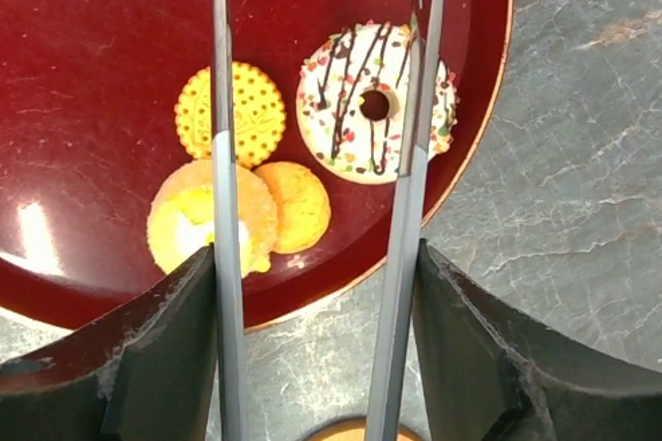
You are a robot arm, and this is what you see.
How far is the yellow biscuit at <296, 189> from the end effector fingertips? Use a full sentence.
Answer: The distance separating the yellow biscuit at <296, 189> from the fingertips is 11.4 cm.
